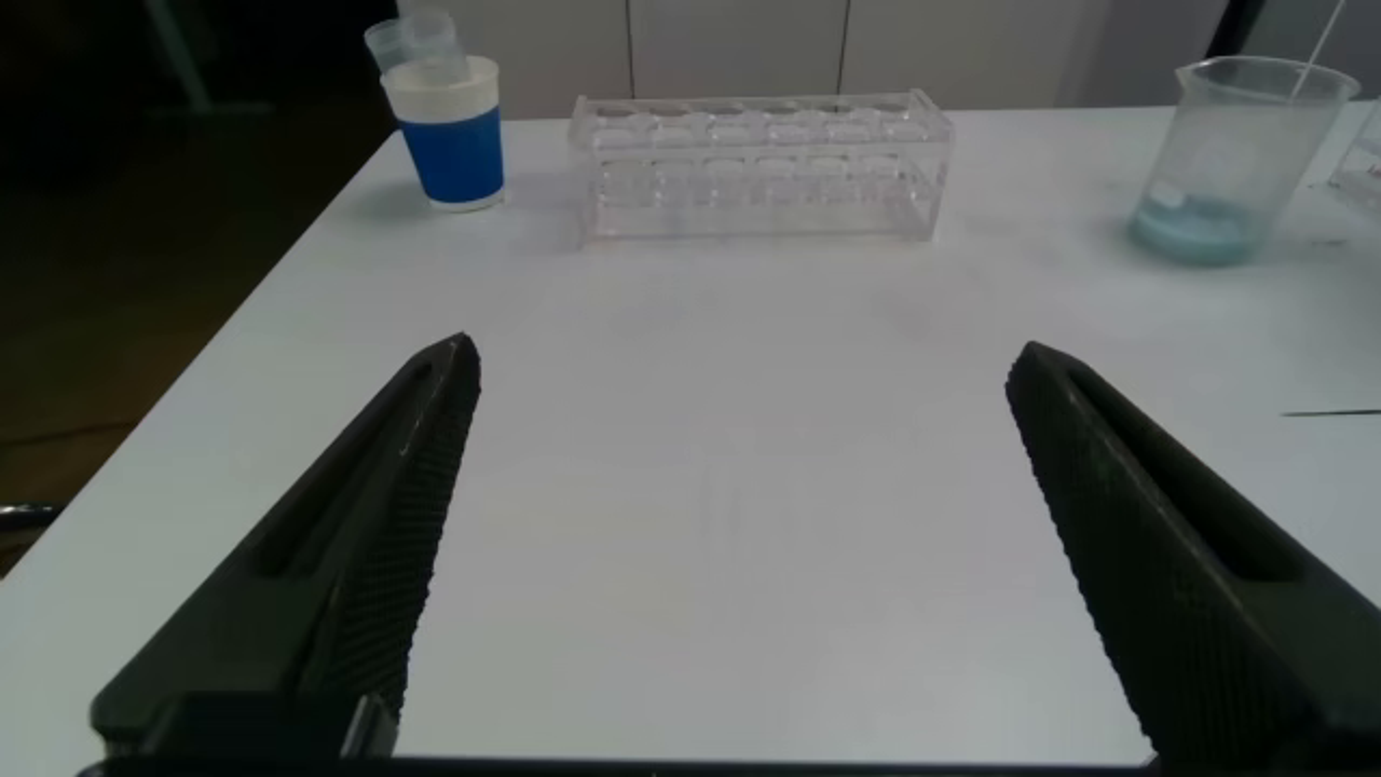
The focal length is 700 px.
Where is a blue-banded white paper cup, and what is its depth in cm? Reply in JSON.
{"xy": [447, 115], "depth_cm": 45.8}
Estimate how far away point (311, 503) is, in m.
0.08
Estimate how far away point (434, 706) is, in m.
0.23
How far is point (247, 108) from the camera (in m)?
2.93
